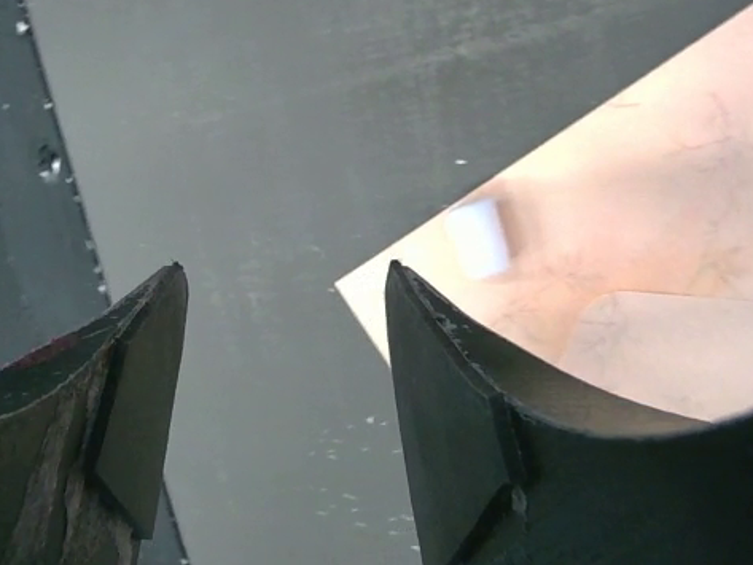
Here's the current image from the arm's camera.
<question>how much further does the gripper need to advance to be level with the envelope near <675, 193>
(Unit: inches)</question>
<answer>1.2 in.</answer>
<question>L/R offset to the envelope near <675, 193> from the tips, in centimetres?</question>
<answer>10.7 cm to the right.</answer>
